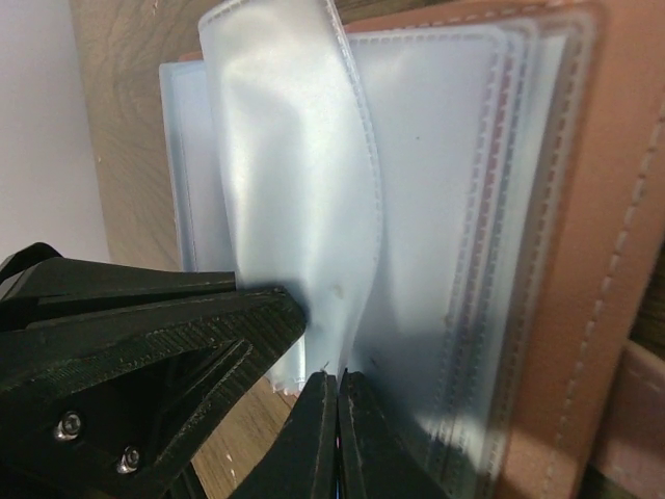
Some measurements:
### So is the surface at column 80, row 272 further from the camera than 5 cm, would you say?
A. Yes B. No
A.

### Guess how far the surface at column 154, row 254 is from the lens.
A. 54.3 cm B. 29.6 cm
B.

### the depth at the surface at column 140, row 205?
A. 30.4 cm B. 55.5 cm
A.

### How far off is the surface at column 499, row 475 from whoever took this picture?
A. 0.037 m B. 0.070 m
B.

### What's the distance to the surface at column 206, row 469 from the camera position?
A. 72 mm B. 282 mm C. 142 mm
B.

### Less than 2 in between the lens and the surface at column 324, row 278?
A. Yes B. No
B.

